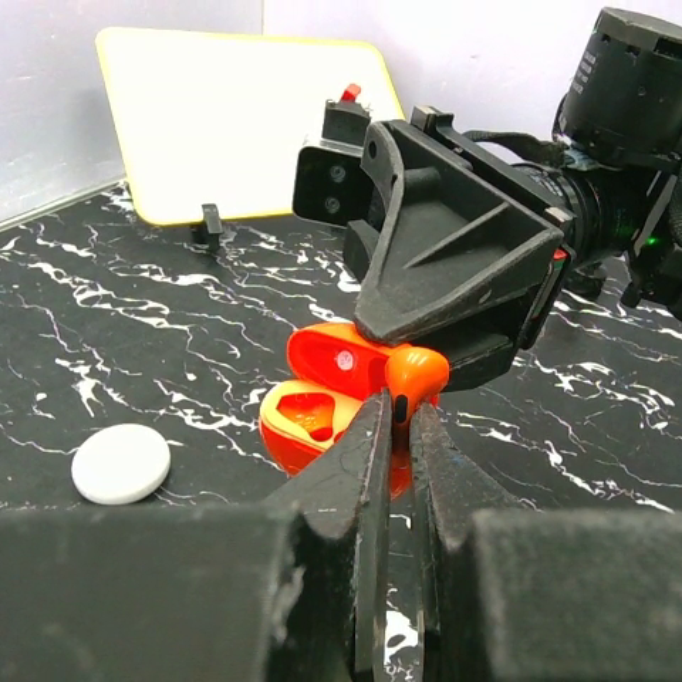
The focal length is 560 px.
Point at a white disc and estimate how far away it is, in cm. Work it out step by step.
Position in the image: (122, 462)
Edge pixels: (73, 463), (169, 463)
Size in pixels = 169 - 73 = 96 px
Physical size: about 4.9 cm
Distance from the camera = focal length * physical size / size in pixels = 560 * 4.9 / 96 = 28.6 cm
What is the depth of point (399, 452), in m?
0.135
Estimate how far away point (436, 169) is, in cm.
22.1
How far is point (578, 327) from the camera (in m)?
0.508
